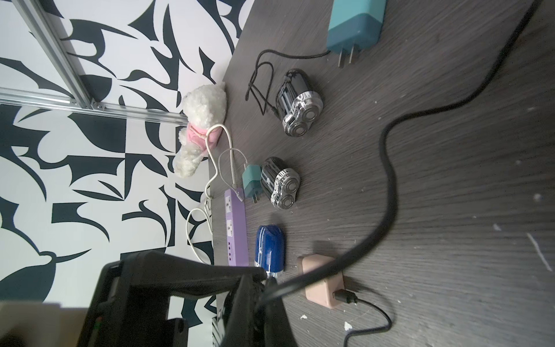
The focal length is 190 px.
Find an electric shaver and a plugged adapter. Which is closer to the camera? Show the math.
Electric shaver: pixel (280, 180), depth ≈ 24.8 cm
Plugged adapter: pixel (251, 175), depth ≈ 35.1 cm
Comparison: 24.8 < 35.1
Answer: electric shaver
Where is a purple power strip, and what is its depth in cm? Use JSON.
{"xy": [236, 219], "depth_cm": 42.4}
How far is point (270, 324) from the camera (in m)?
0.065
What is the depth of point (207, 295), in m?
0.129
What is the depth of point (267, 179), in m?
0.281
